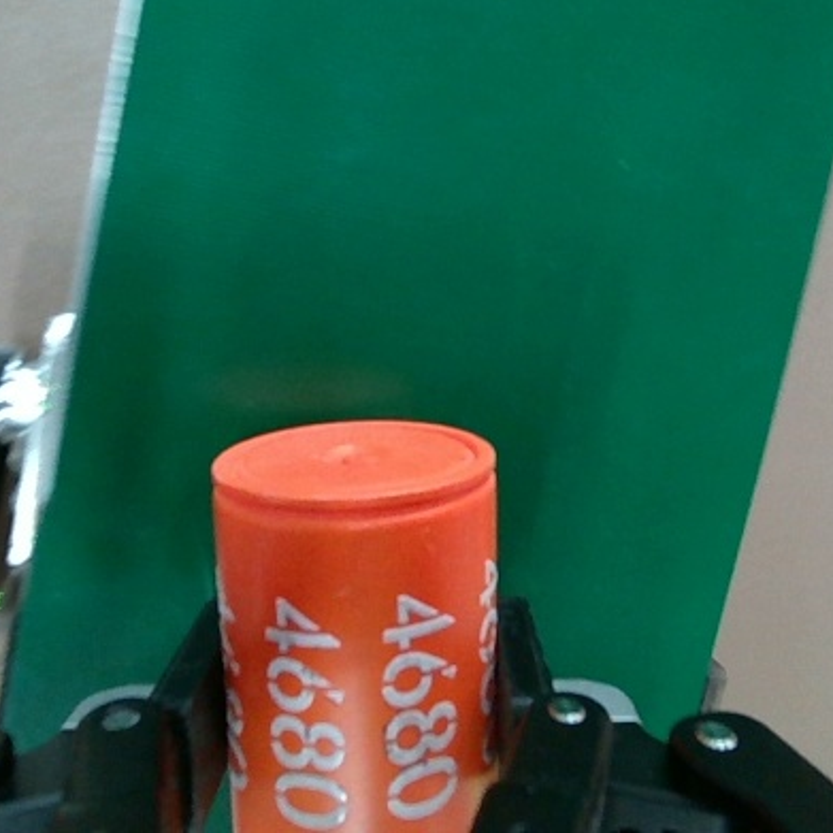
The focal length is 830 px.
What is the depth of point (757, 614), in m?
0.281
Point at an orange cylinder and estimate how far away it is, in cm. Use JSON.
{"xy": [354, 525], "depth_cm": 11.5}
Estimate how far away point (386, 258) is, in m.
0.161
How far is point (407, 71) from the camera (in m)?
0.157
